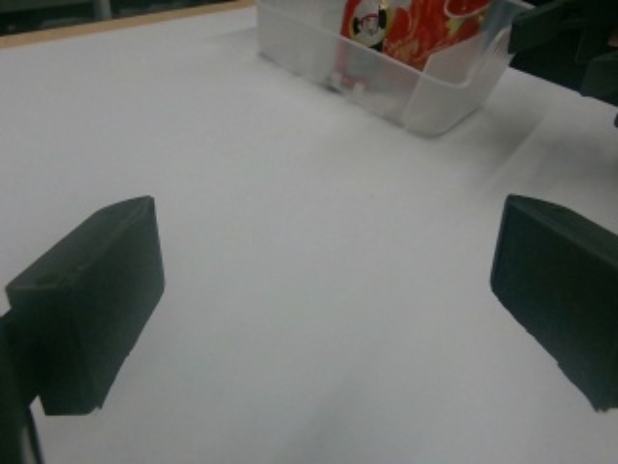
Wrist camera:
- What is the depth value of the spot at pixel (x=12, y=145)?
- Roughly 26 cm.
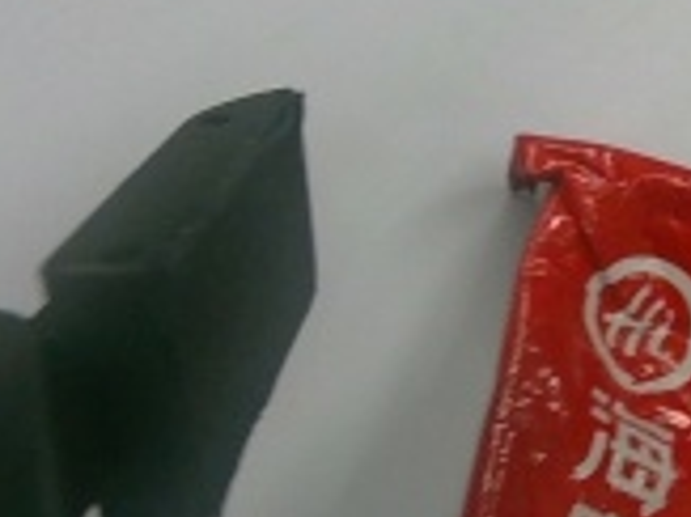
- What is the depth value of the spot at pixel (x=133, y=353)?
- Roughly 8 cm.
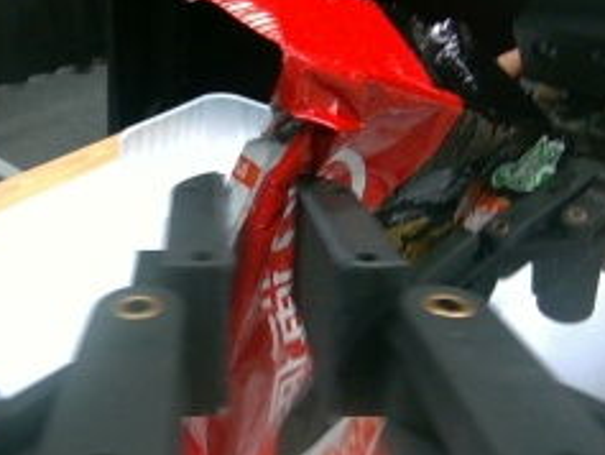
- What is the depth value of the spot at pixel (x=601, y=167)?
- Roughly 21 cm.
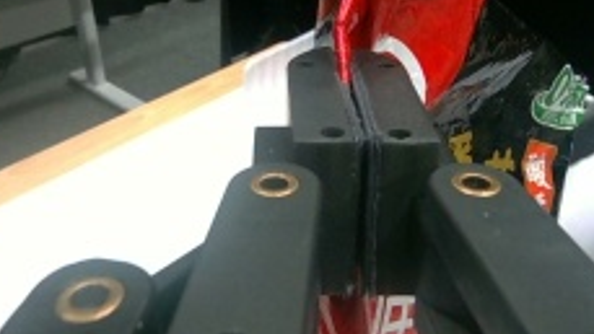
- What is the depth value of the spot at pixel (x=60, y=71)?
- Roughly 208 cm.
